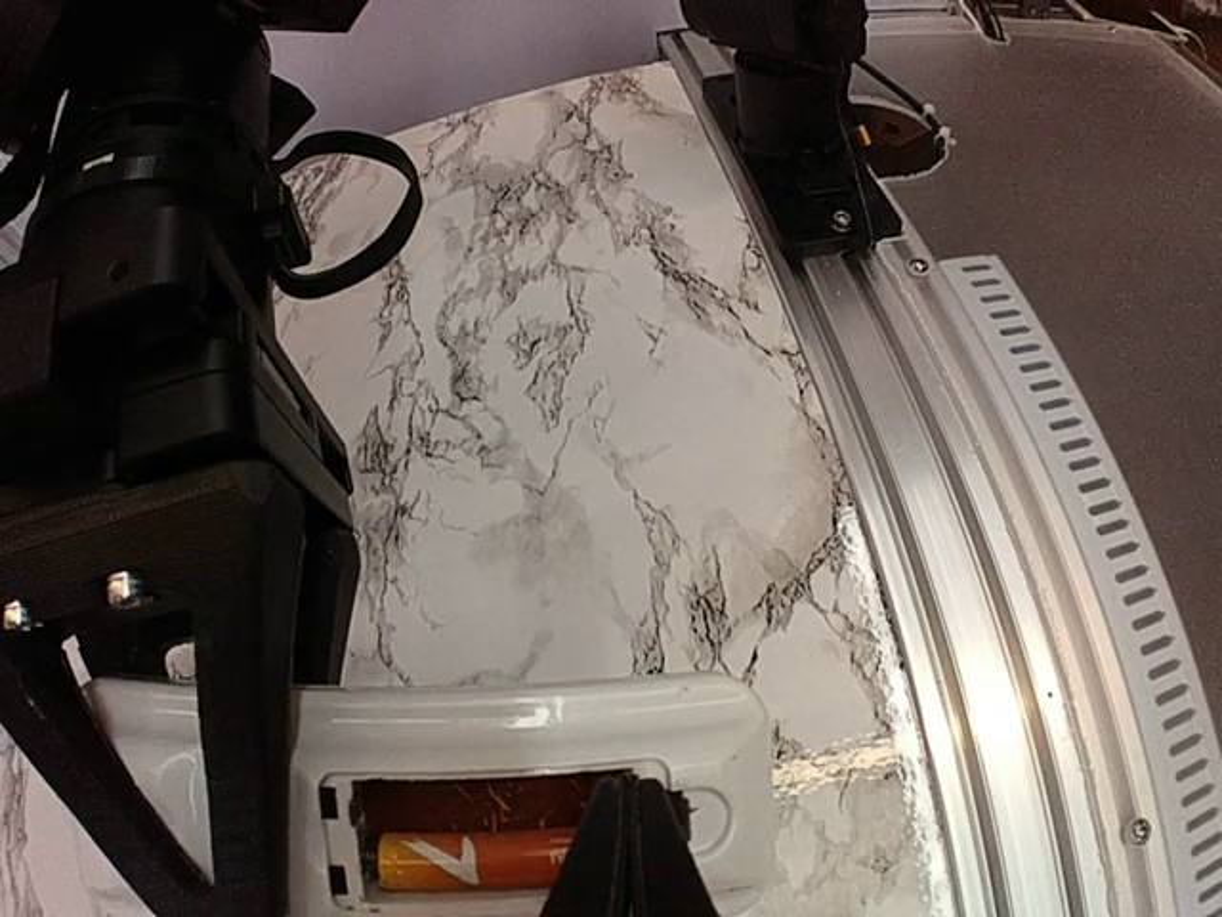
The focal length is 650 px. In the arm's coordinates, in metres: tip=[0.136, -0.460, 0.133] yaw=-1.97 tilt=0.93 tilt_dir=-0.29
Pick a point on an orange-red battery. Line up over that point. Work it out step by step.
Orange-red battery: pixel (506, 860)
Spot straight below the gripper: (691, 801)
Gap right in the picture ≈ -0.019 m
Gap up in the picture ≈ -0.009 m
Picture right, in the arm's axes = (cos(yaw), sin(yaw)) = (cos(-1.97), sin(-1.97)) = (-0.389, -0.921)
Picture up, in the arm's axes = (-sin(yaw), cos(yaw)) = (0.921, -0.389)
Move = gap right × picture right + gap up × picture up = -0.019 × (-0.389, -0.921) + (-0.009) × (0.921, -0.389) = (-0.001, 0.021) m
Target = tip + move = (0.136, -0.460) + (-0.001, 0.021) = (0.135, -0.439) m
Length of the move = √((-0.001)² + 0.021²) = 0.021 m
Already lined up (within 0.02 m)? 0.021 ≥ 0.02, so no
